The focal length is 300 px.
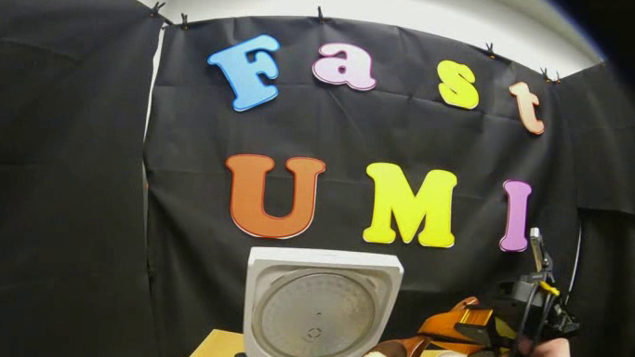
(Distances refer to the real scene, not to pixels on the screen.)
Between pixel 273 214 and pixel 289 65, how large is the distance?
24.11 inches

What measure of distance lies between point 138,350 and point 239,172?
2.626 ft

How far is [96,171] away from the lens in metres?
0.681

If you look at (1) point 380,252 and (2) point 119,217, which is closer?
(2) point 119,217

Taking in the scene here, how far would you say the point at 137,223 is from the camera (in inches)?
32.42

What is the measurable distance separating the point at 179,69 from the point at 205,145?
1.260ft

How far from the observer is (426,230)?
97.0cm

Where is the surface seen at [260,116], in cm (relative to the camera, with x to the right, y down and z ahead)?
(-17.9, -24.3, 98.8)

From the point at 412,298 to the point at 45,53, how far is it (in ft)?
4.610

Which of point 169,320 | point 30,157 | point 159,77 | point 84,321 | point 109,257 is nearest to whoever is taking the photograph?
point 30,157

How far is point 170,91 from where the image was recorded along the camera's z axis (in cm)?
96.3

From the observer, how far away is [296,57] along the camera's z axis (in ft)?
3.379

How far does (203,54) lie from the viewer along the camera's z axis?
3.305 feet

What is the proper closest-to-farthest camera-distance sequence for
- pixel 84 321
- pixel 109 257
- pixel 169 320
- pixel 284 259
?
1. pixel 284 259
2. pixel 84 321
3. pixel 109 257
4. pixel 169 320

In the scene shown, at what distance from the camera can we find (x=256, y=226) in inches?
36.17

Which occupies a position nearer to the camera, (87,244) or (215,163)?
(87,244)

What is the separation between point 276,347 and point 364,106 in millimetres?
888

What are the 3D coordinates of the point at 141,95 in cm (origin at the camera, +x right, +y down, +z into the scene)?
(-57.4, -36.9, 88.1)

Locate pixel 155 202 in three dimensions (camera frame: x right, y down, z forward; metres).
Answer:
(-0.536, 0.074, 0.887)

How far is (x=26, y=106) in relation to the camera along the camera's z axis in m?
0.449

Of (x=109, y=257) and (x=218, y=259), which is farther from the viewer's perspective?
(x=218, y=259)

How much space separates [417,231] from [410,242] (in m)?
0.048

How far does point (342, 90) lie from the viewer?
102.3 centimetres
